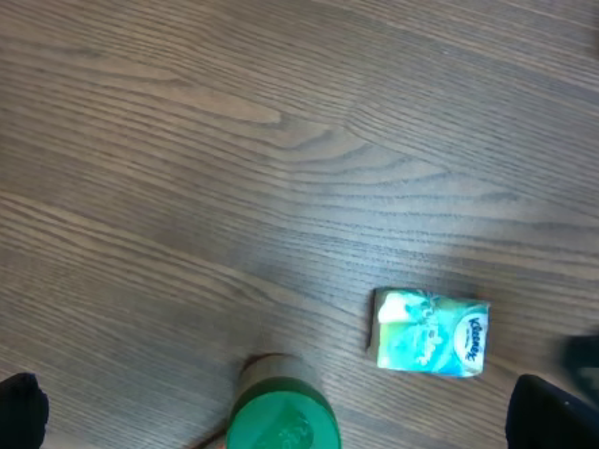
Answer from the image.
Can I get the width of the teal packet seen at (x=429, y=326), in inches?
Approx. 2in

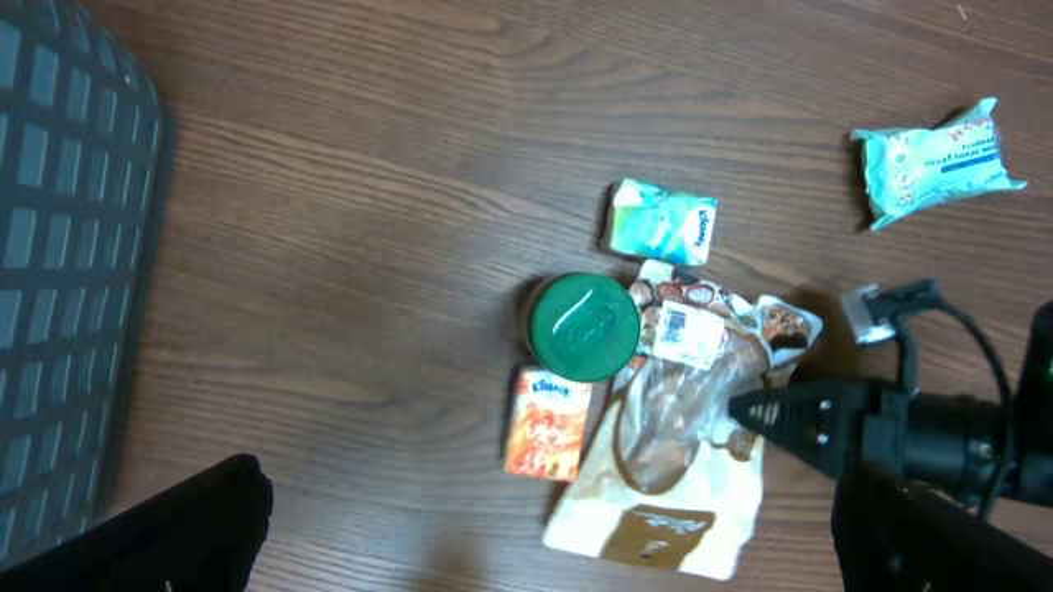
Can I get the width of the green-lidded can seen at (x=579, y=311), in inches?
Approx. 3in

